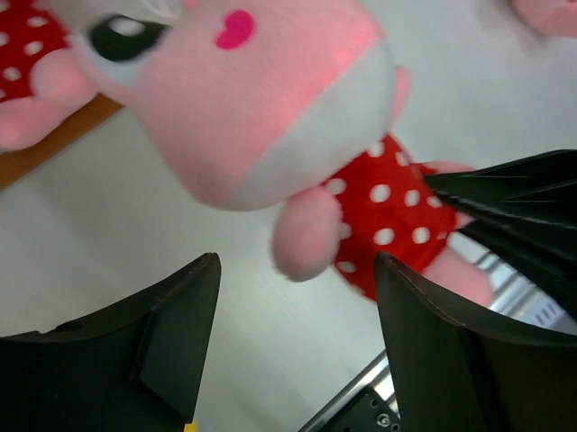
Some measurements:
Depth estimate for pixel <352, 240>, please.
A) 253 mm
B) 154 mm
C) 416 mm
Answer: B
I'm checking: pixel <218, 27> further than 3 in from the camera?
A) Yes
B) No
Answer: A
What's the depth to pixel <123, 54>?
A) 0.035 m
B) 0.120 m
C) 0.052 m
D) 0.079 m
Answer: B
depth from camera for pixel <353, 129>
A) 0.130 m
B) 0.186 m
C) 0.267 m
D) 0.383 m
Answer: A
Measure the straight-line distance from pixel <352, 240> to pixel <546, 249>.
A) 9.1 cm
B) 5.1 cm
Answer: A
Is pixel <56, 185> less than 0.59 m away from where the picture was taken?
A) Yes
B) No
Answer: A
